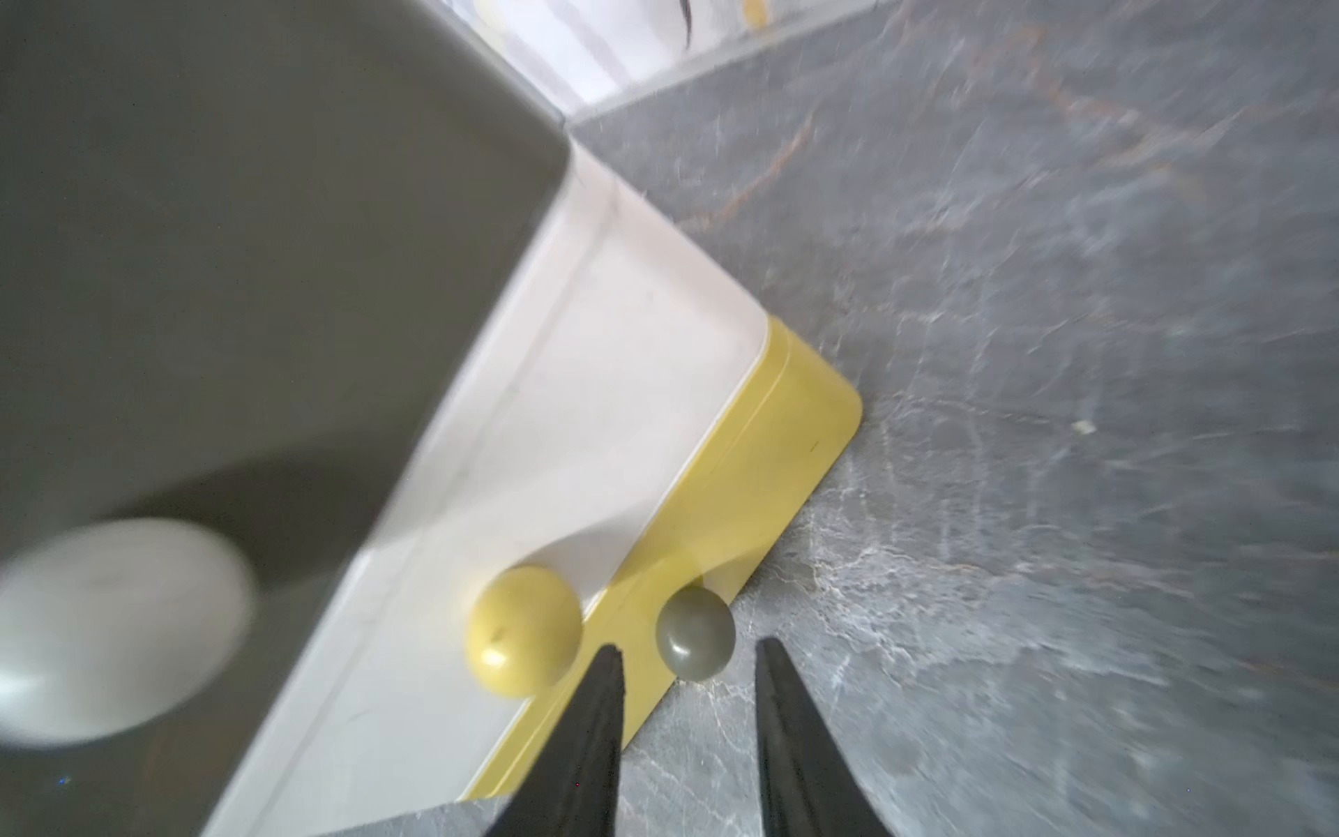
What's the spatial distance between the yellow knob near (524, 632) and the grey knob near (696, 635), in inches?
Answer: Roughly 2.6 inches in a straight line.
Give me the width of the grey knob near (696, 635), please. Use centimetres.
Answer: Somewhere near 2.7 centimetres.
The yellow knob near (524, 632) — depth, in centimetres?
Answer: The yellow knob near (524, 632) sits about 10.7 centimetres away.
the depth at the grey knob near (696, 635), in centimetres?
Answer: Roughly 15.5 centimetres.
